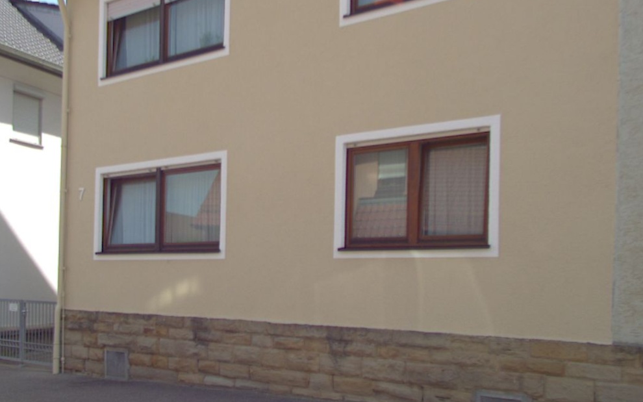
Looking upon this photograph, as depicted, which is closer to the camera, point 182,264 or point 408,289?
point 408,289

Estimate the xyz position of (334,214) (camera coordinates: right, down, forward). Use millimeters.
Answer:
(134, 167, 8229)

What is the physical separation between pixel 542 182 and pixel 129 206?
6.26 meters

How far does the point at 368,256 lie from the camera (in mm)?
7905

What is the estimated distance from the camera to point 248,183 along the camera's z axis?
8.87 metres

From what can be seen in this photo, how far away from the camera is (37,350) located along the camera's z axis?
13.0m

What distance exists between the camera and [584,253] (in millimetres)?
6912

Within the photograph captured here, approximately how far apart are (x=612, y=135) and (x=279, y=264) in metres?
3.87

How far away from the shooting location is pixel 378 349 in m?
7.65

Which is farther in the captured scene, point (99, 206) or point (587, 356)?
point (99, 206)

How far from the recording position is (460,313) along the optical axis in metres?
7.38

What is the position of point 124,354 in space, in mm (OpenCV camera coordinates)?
(-3006, 2291, 9479)

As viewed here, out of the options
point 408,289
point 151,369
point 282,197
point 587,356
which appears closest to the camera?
point 587,356

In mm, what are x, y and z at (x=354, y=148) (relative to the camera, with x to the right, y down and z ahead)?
(377, -619, 8263)

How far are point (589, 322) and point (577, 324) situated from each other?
10 centimetres

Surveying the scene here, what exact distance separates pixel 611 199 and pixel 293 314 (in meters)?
3.65

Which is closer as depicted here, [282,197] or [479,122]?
[479,122]

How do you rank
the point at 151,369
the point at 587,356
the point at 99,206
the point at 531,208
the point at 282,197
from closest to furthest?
1. the point at 587,356
2. the point at 531,208
3. the point at 282,197
4. the point at 151,369
5. the point at 99,206

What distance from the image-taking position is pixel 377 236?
8.46 meters

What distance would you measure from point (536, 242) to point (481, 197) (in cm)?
92

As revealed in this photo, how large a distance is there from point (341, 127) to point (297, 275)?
6.16 ft

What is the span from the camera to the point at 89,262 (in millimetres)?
10162

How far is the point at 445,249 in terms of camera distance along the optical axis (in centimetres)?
762
